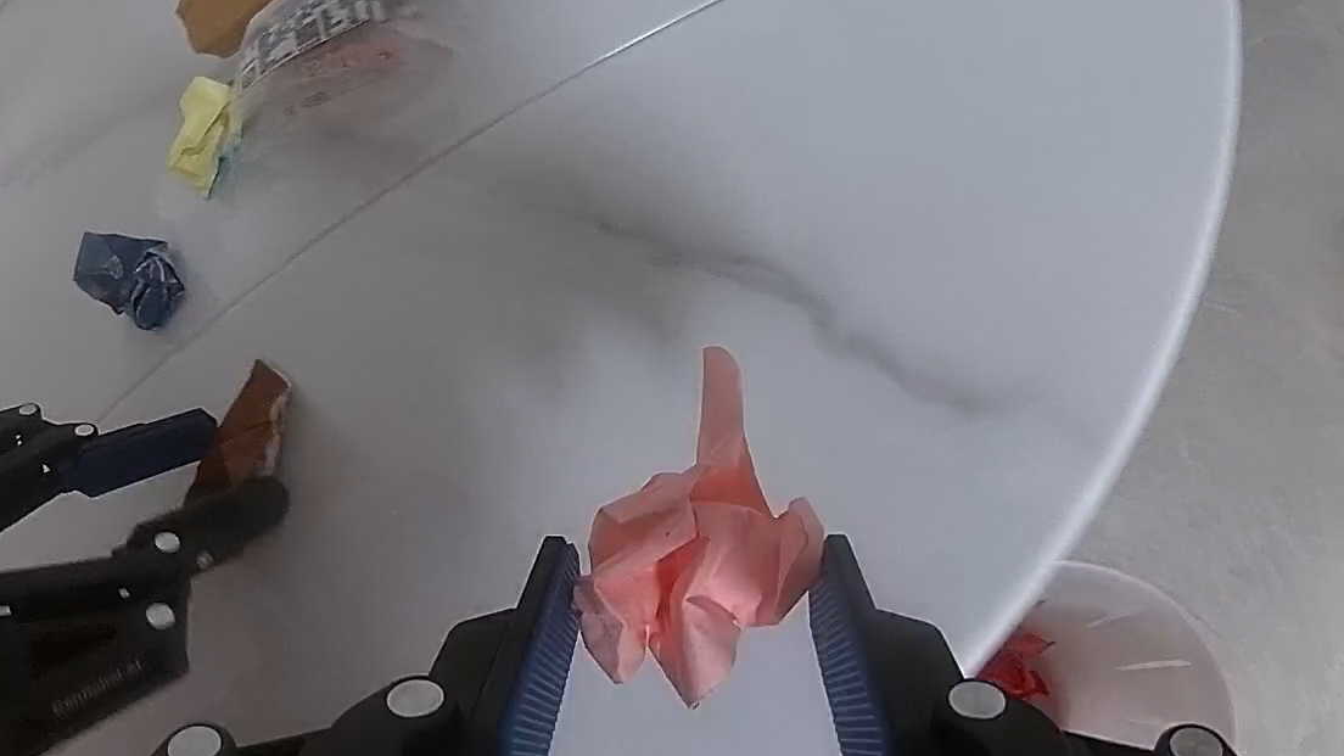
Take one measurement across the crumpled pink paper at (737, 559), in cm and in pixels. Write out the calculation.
Real span ≈ 3.1 cm
Endpoints: (634, 492), (799, 600)
Apparent span = √((799 - 634)² + (600 - 492)²) = 197 px
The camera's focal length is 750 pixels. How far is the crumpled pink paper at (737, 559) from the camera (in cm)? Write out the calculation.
Depth = focal length × real span / apparent span = 750 × 3.1 / 197 = 11.8 cm
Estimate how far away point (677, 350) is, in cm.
19.4
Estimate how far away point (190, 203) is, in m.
0.269
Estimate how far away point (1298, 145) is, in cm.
87.1
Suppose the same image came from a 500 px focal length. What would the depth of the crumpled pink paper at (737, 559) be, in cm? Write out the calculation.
Depth = focal length × real span / apparent span = 500 × 3.1 / 197 = 7.9 cm
